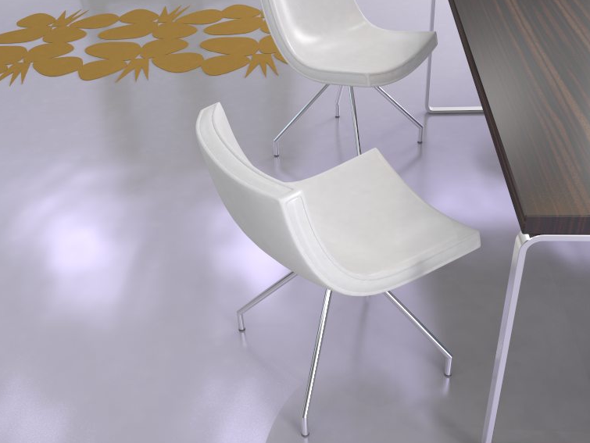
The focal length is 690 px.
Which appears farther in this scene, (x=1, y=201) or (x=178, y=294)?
(x=1, y=201)

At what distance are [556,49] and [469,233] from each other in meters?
0.66

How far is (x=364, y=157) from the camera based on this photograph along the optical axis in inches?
83.0

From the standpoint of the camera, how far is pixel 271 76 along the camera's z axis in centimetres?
391

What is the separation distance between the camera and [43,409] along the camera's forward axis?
202 cm

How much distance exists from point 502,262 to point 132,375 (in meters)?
1.33

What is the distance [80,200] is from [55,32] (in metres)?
2.27

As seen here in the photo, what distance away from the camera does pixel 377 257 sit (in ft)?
5.83

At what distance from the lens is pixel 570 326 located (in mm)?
2199

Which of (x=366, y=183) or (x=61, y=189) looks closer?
(x=366, y=183)

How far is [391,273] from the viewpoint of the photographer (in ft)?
5.58

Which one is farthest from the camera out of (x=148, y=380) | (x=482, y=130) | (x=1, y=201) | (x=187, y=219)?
(x=482, y=130)

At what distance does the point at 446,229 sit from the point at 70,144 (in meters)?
2.20

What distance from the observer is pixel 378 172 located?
6.79 ft

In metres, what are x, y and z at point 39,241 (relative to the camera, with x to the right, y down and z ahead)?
(-1.02, 0.08, 2.72)

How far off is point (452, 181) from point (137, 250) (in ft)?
4.33

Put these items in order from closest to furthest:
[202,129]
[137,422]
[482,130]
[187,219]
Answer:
[202,129], [137,422], [187,219], [482,130]

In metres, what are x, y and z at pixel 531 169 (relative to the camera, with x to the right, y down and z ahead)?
(0.50, -0.11, 1.50)

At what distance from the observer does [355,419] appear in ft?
6.37

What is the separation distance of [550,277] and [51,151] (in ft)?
7.60

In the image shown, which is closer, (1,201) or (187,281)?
(187,281)

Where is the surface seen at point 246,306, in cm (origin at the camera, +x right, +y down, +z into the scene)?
(-15, 27, 218)

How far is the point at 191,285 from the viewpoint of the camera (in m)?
2.45
